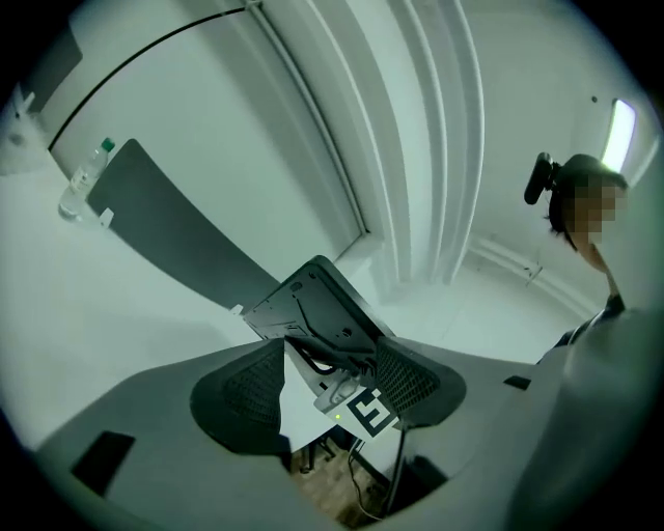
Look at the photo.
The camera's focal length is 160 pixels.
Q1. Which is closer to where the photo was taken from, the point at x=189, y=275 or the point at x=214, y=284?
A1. The point at x=189, y=275, it seems.

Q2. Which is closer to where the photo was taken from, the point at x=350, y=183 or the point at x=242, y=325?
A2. The point at x=242, y=325, it seems.

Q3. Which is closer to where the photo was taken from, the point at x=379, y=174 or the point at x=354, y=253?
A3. The point at x=379, y=174, it seems.

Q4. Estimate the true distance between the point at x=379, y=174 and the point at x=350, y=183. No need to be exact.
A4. 23 centimetres or so.

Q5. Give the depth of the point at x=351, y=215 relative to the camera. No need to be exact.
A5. Approximately 129 centimetres.

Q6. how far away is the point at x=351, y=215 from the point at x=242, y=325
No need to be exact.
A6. Somewhere around 112 centimetres.

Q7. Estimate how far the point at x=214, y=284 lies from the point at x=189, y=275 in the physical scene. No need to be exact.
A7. I'd say 11 centimetres.

